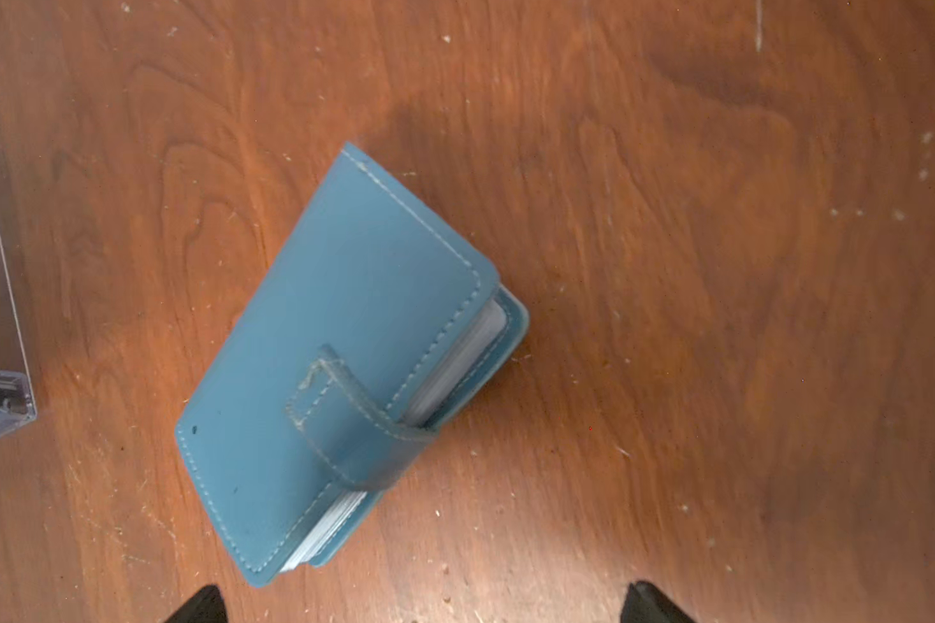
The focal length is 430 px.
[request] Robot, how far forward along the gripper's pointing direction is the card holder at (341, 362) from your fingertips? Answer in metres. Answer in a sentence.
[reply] Projected onto the approach axis, the distance from the fingertips to the card holder at (341, 362) comes to 0.036 m.
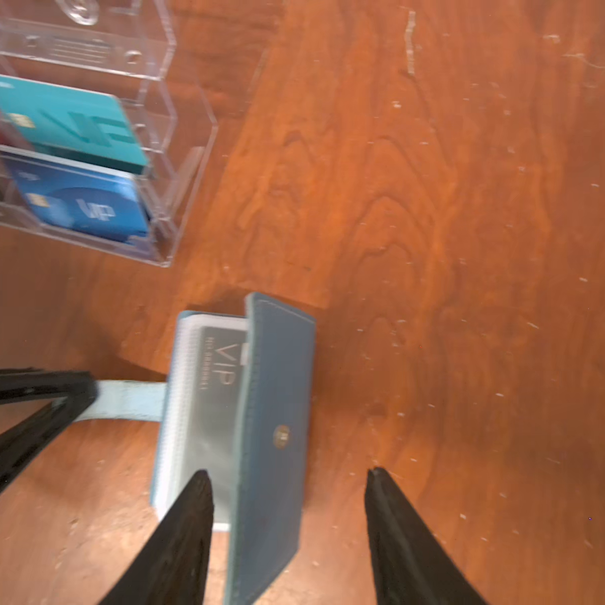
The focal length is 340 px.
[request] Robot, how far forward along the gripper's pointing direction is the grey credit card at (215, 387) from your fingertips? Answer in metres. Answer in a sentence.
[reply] Projected onto the approach axis, the distance from the fingertips to the grey credit card at (215, 387) comes to 0.076 m.
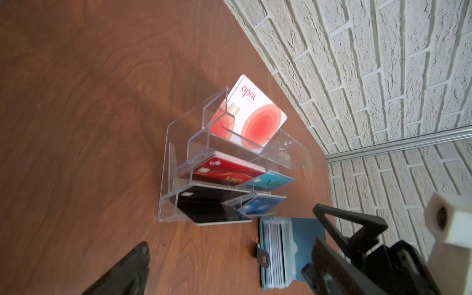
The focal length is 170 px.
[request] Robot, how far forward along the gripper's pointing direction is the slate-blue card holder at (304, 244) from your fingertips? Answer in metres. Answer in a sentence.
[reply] Projected onto the approach axis, the distance from the fingertips to the slate-blue card holder at (304, 244) comes to 0.149 m.
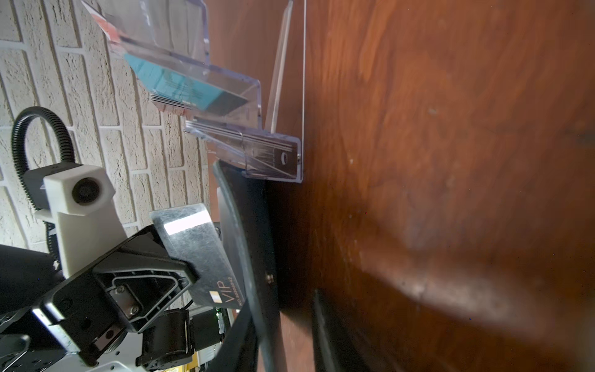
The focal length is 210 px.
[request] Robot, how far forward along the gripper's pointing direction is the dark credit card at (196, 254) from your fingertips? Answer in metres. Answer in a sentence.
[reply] Projected onto the approach axis, the distance from the fingertips to the dark credit card at (196, 254) comes to 0.055 m.
